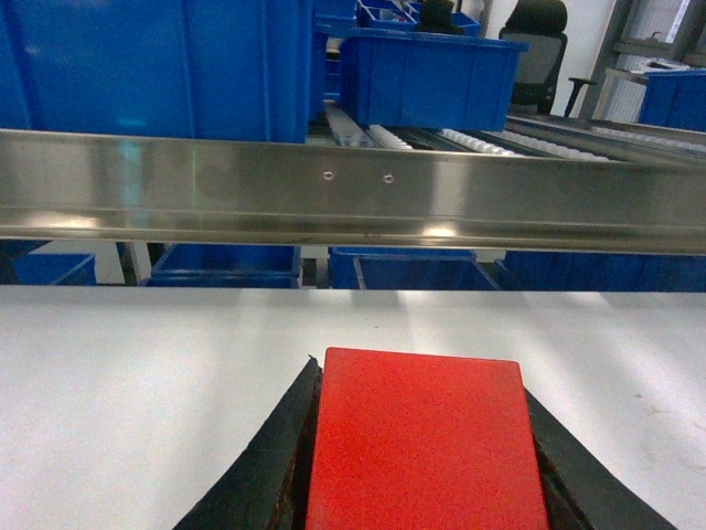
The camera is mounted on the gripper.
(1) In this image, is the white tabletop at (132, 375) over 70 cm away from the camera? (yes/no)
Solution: No.
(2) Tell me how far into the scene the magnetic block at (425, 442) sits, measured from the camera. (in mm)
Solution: Depth: 70 mm.
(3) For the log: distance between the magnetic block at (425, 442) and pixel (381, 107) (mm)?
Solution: Straight line: 883 mm.
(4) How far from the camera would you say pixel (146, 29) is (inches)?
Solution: I'd estimate 13.9 in.
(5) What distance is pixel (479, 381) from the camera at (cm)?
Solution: It's 8.0 cm away.
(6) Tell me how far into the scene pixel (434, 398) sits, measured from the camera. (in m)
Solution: 0.074 m.
